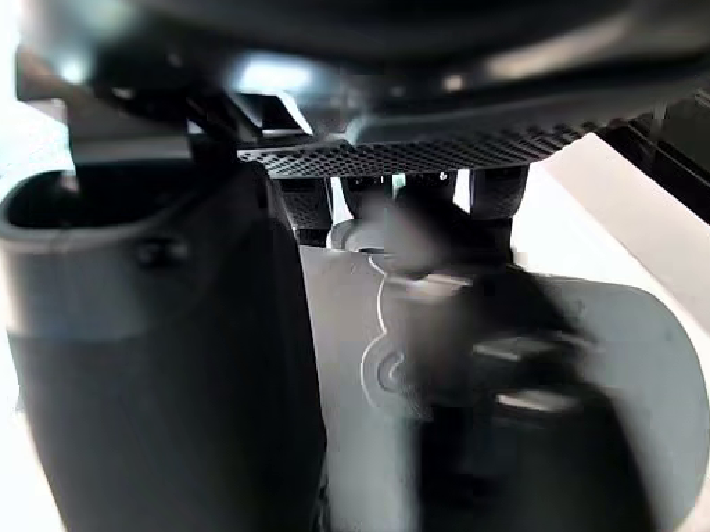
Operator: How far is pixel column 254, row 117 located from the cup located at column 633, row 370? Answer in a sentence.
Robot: distance from pixel column 254, row 117 to the cup located at column 633, row 370 is roughly 8.5cm
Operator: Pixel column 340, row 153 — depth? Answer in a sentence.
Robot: The distance between the camera and pixel column 340, row 153 comes out to 8.1cm.
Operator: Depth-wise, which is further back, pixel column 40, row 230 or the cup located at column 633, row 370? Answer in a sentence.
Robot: Between pixel column 40, row 230 and the cup located at column 633, row 370, the greater distance from the camera belongs to the cup located at column 633, row 370.
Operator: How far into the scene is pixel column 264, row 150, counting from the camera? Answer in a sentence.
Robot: The camera depth at pixel column 264, row 150 is 7.5cm.
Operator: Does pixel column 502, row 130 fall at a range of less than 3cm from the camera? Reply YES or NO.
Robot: NO.
